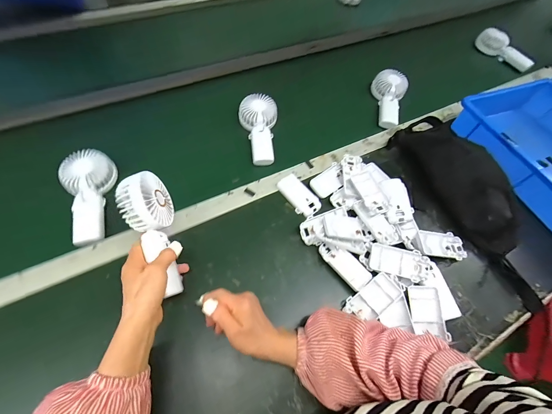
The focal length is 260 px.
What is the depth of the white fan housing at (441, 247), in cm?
46.4
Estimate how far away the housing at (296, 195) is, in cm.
50.4
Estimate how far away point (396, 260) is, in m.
0.420
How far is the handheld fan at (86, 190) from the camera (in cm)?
47.0
